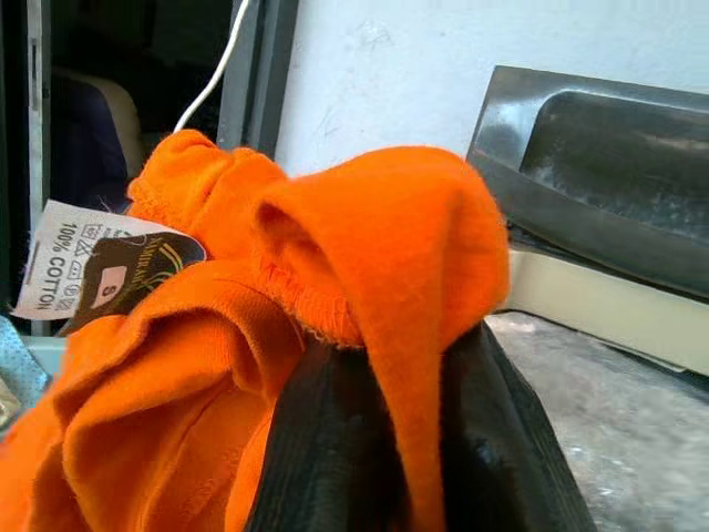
The z-distance from the camera to point (x=617, y=174) is 16 in.
From the camera's viewpoint, the farther of point (x=157, y=472) and point (x=517, y=157) is point (x=517, y=157).
Measured from the camera, point (x=528, y=266) is 18 in away.
The distance between the lens and point (x=575, y=106) is 17 in.
The depth at point (x=603, y=336) is 17 in.
Point (x=95, y=369) has a depth from the camera of 3 in.
Between point (x=617, y=174) and point (x=603, y=336), the distance is 6 in.
